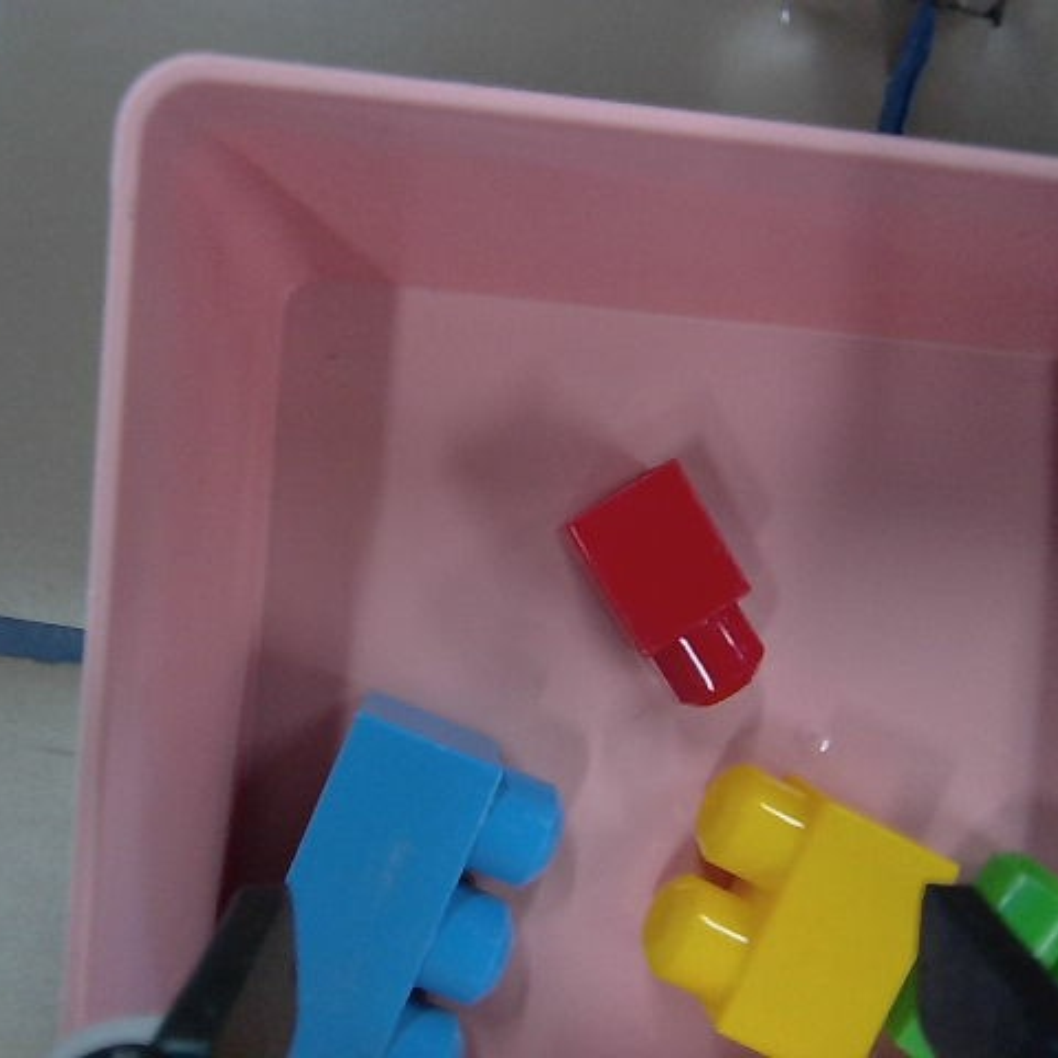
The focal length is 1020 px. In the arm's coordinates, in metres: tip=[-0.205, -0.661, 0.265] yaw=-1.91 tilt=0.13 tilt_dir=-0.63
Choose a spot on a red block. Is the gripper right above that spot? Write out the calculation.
Red block: at (664, 578)
Where the gripper would land: (565, 735)
Gap right in the image ≈ 0.026 m
Gap up in the image ≈ 0.045 m
Image right, in the arm's axes = (cos(yaw), sin(yaw)) = (cos(-1.91), sin(-1.91)) = (-0.333, -0.943)
Image up, in the arm's axes = (-sin(yaw), cos(yaw)) = (0.943, -0.333)
Move = gap right × image right + gap up × image up = 0.026 × (-0.333, -0.943) + 0.045 × (0.943, -0.333) = (0.034, -0.040) m
Goal = tip + move = (-0.205, -0.661) + (0.034, -0.040) = (-0.171, -0.701) m
Length of the move = √(0.034² + (-0.040)²) = 0.052 m
Lined up (within 0.02 m)? 0.052 ≥ 0.02, so no
